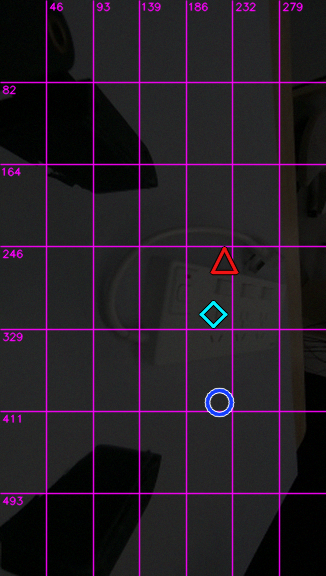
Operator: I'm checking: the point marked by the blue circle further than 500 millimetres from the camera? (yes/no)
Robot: No.
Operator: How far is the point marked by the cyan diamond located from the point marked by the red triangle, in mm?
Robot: 71 millimetres.
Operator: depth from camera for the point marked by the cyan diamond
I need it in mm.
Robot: 276 millimetres.
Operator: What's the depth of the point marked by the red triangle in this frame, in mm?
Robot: 318 millimetres.
